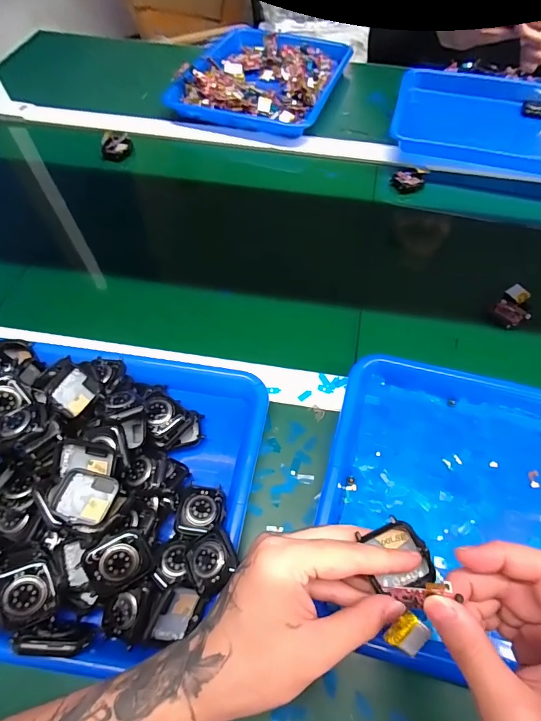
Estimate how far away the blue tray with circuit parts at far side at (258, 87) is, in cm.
69.2
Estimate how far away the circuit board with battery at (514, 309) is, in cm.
46.1
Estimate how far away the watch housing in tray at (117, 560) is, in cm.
27.9
